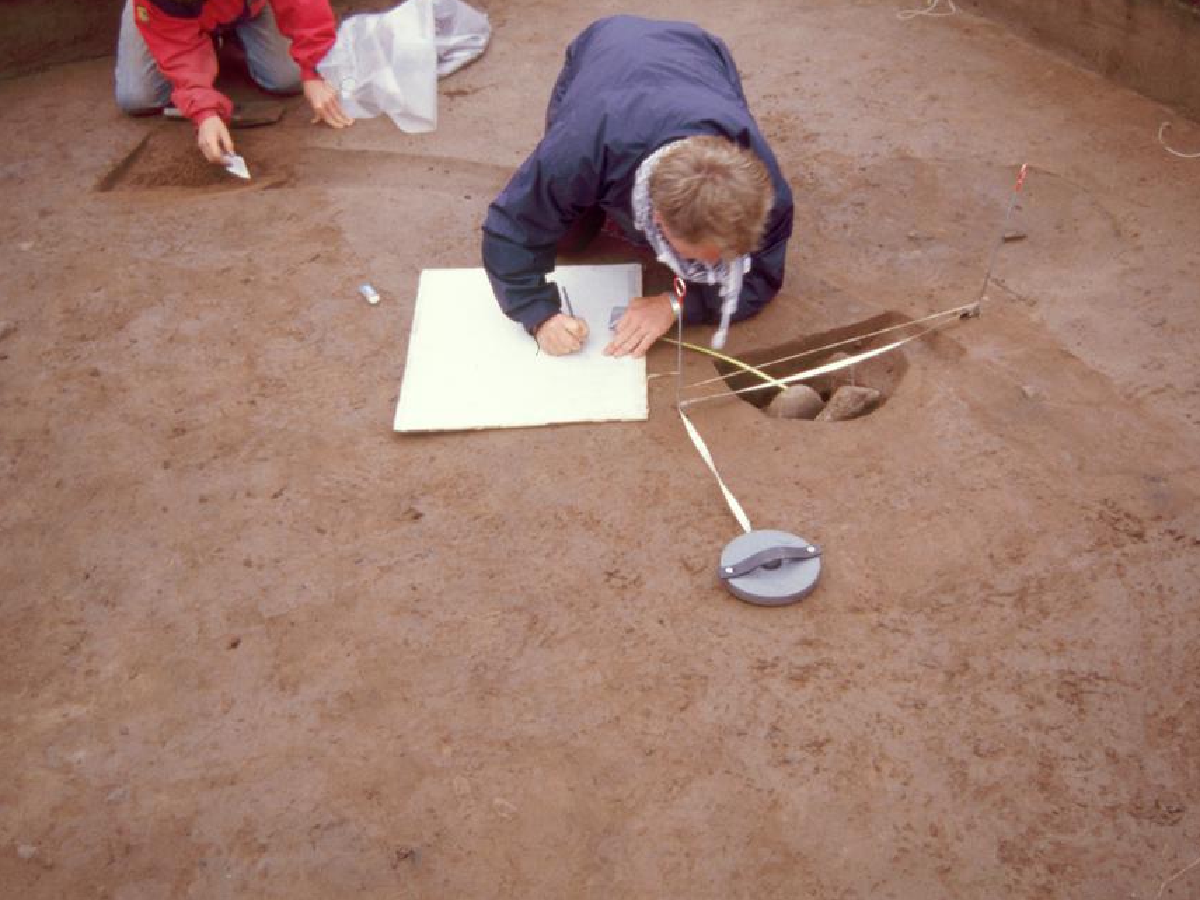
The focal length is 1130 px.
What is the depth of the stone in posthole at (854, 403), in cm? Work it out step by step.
Opposite edges: (824, 406), (884, 398)
True span: about 16.7 cm
Apparent span = sqrt((884 - 824)^2 + (406 - 398)^2) = 61 px
Distance from the camera = focal length * true span / apparent span = 1130 * 16.7 / 61 = 309.4 cm
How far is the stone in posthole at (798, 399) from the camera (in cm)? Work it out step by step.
Opposite edges: (768, 403), (825, 404)
True span: about 15.6 cm
Apparent span = sqrt((825 - 768)^2 + (404 - 403)^2) = 57 px
Distance from the camera = focal length * true span / apparent span = 1130 * 15.6 / 57 = 309.3 cm
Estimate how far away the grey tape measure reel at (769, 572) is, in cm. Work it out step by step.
Opposite edges: (718, 567), (822, 567)
True span: about 23.7 cm
Apparent span = 822 - 718 = 104 px
Distance from the camera = focal length * true span / apparent span = 1130 * 23.7 / 104 = 257.5 cm
